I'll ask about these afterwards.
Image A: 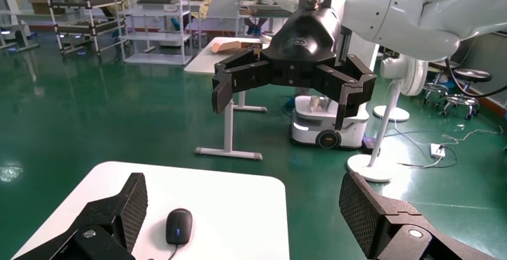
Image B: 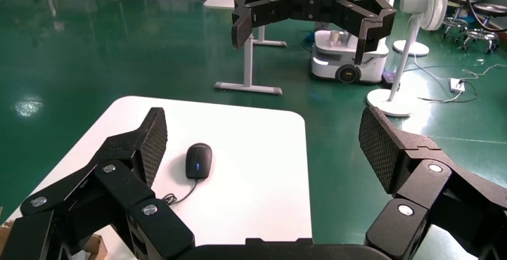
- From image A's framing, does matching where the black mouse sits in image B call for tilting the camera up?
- no
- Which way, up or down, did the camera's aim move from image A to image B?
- down
